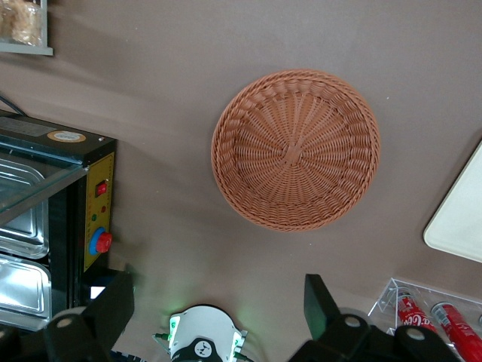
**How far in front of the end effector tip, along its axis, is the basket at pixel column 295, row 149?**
40.1 cm

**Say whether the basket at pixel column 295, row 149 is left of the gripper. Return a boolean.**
false

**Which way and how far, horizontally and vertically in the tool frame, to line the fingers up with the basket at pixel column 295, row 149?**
right 11.3 cm, up 5.3 cm

